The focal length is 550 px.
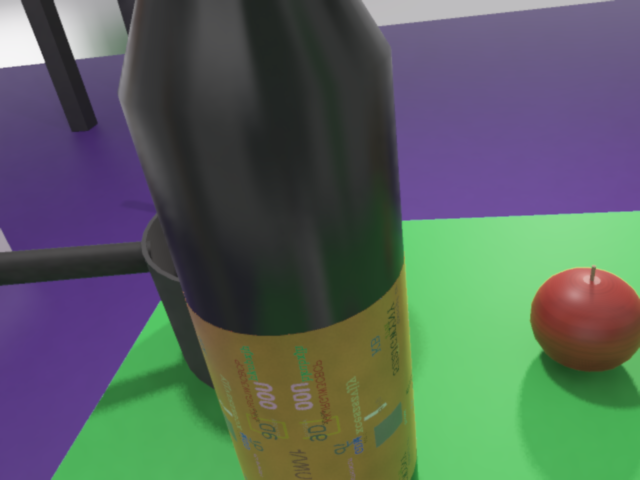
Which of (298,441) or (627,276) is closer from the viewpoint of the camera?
(298,441)

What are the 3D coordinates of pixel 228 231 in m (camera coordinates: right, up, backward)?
(-0.027, 0.003, -0.162)

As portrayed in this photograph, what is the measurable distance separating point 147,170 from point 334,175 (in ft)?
0.192

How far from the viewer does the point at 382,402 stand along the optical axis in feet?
0.704

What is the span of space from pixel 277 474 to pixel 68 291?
1692 mm

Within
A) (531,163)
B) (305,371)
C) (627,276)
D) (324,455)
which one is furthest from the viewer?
(531,163)

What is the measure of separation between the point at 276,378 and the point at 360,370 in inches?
1.20

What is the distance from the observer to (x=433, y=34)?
13.021 ft

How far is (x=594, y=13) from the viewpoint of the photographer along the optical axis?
3858mm

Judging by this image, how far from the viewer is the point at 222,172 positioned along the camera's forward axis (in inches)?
5.98

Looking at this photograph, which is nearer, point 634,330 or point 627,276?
point 634,330

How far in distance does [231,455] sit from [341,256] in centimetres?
21.1

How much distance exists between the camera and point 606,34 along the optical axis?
3.371 m

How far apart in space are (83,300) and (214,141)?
5.549 ft

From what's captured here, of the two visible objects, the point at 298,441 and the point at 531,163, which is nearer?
the point at 298,441

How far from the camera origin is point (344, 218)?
16.6 centimetres

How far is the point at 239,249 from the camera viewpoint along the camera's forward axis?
0.165 metres

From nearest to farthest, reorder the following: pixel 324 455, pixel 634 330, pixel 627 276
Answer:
pixel 324 455
pixel 634 330
pixel 627 276

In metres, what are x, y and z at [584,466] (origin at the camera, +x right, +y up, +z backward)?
(0.142, -0.121, -0.295)

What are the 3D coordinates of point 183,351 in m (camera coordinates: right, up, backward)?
(-0.096, -0.078, -0.387)

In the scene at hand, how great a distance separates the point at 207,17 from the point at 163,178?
0.158ft

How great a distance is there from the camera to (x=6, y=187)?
2551 mm

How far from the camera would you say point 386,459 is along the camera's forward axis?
0.232 meters
